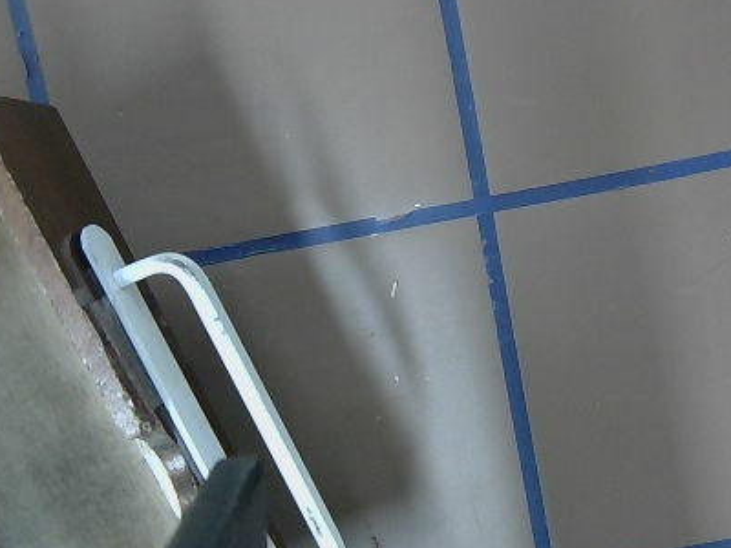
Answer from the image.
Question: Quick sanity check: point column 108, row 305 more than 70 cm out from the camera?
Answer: no

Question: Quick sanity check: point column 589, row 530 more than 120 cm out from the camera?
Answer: no

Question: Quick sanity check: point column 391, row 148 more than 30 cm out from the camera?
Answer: yes

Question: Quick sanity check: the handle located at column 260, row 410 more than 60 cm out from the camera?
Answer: no

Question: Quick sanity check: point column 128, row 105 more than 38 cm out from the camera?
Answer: yes

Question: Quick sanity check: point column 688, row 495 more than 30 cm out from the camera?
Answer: yes

